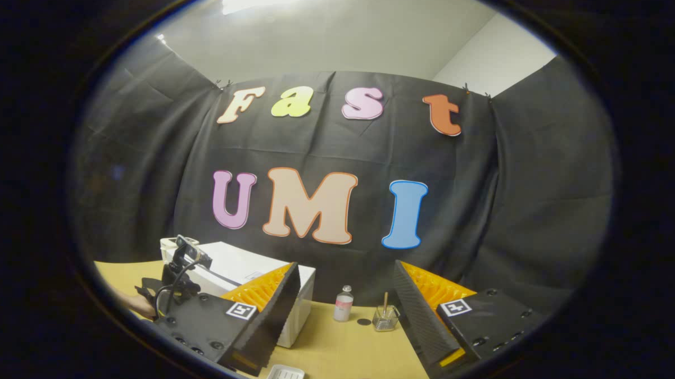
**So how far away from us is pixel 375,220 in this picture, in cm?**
68.5 centimeters

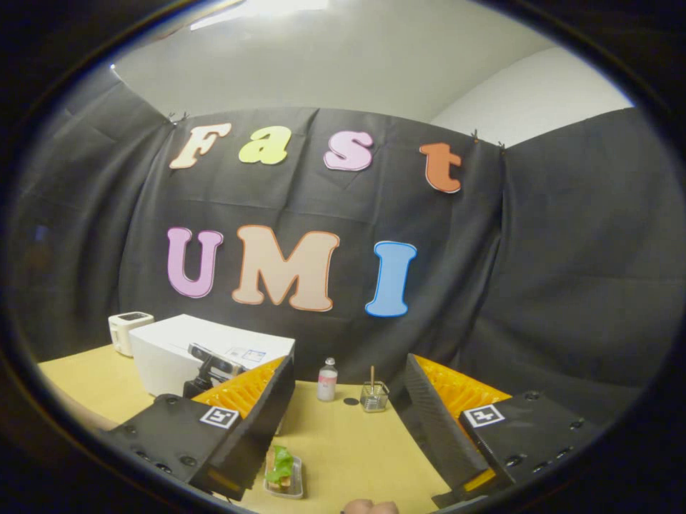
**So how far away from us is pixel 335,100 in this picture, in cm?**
169.5 centimeters

